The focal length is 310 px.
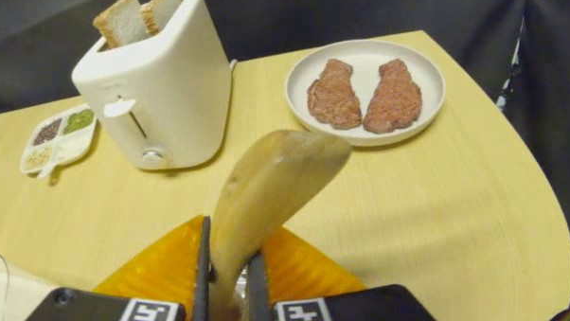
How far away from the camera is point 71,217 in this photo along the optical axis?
30.9 centimetres

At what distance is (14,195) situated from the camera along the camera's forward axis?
13.49 inches

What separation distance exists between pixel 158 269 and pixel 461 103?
1.200ft

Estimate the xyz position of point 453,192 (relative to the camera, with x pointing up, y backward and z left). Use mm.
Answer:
(-43, -260, -162)

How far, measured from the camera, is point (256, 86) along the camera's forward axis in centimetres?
41.9

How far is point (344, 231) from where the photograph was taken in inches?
10.27

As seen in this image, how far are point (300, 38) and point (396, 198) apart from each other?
42.7 centimetres

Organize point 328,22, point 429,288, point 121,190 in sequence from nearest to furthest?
point 429,288 < point 121,190 < point 328,22

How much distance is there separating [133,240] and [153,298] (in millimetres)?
238

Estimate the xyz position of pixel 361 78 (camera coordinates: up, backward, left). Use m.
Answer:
(0.116, -0.377, -0.103)

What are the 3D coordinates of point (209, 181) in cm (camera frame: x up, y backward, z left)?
(-2.7, -32.4, 8.0)

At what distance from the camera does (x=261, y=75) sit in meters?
0.434

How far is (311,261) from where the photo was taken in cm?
11.1

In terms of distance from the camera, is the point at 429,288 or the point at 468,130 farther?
the point at 468,130

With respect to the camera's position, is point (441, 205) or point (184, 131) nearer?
point (441, 205)

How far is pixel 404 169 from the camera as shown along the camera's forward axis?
29.0cm

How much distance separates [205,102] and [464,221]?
0.293 meters

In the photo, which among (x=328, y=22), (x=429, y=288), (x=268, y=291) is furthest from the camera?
(x=328, y=22)

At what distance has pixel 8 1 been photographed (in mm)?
375

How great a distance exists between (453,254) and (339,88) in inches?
9.92

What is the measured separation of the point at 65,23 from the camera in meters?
0.455

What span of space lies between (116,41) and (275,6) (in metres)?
0.337
